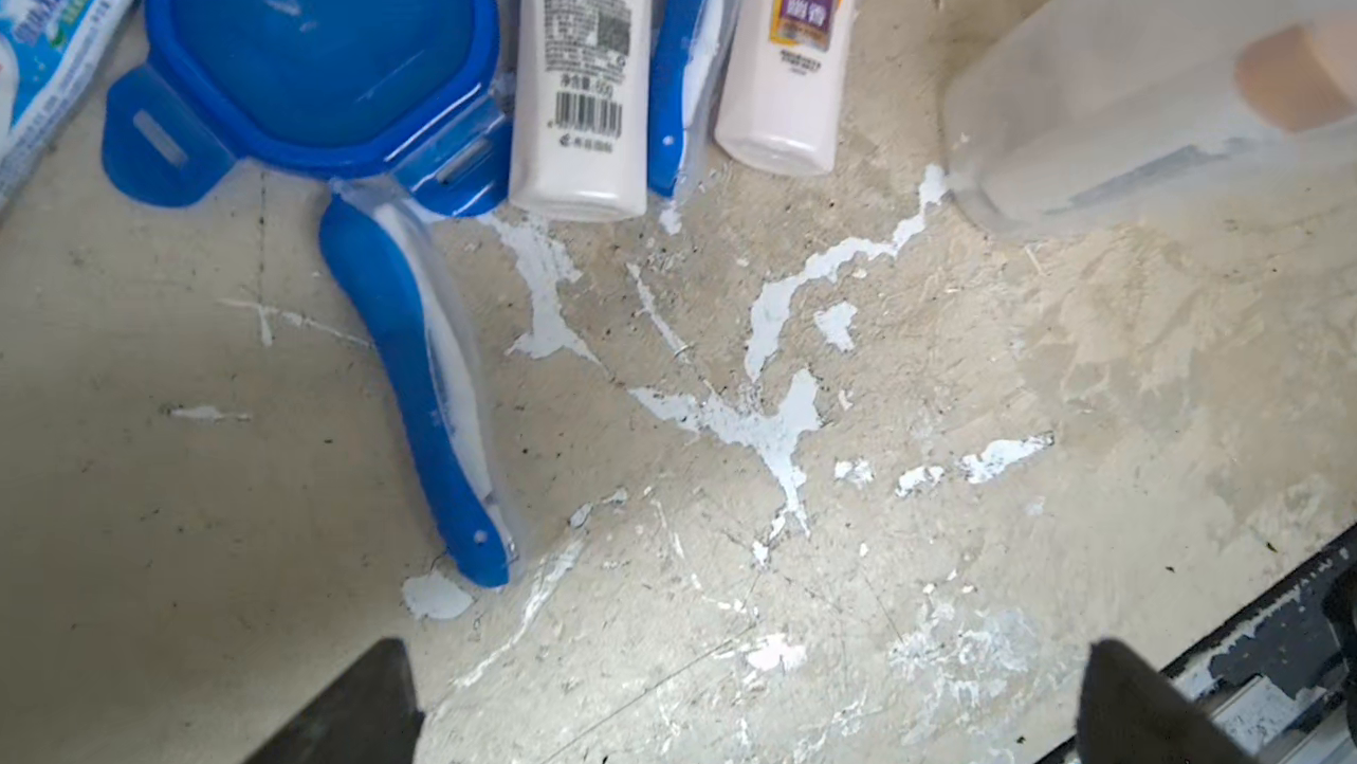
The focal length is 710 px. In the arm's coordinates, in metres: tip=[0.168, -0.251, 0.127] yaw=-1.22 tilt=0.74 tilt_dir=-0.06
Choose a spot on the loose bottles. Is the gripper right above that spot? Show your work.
Loose bottles: at (580, 16)
Spot straight below the gripper: (606, 551)
Gap right in the picture ≈ -0.016 m
Gap up in the picture ≈ 0.139 m
Picture right, in the arm's axes = (cos(yaw), sin(yaw)) = (cos(-1.22), sin(-1.22)) = (0.344, -0.939)
Picture up, in the arm's axes = (-sin(yaw), cos(yaw)) = (0.939, 0.344)
Move = gap right · picture right + gap up · picture up = -0.016 · (0.344, -0.939) + 0.139 · (0.939, 0.344) = (0.125, 0.063) m
New position = tip + move = (0.168, -0.251) + (0.125, 0.063) = (0.293, -0.188) m
Distance to move = √(0.125² + 0.063²) = 0.140 m
Lined up (within 0.02 m)? 0.140 ≥ 0.02, so no
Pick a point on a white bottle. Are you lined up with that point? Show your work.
White bottle: at (1300, 77)
Spot straight below the gripper: (606, 551)
Gap right in the picture ≈ 0.126 m
Gap up in the picture ≈ 0.100 m
Picture right, in the arm's axes = (cos(yaw), sin(yaw)) = (cos(-1.22), sin(-1.22)) = (0.344, -0.939)
Picture up, in the arm's axes = (-sin(yaw), cos(yaw)) = (0.939, 0.344)
Move = gap right · picture right + gap up · picture up = 0.126 · (0.344, -0.939) + 0.100 · (0.939, 0.344) = (0.137, -0.084) m
New position = tip + move = (0.168, -0.251) + (0.137, -0.084) = (0.305, -0.335) m
Distance to move = √(0.137² + (-0.084)²) = 0.161 m
Lined up (within 0.02 m)? 0.161 ≥ 0.02, so no
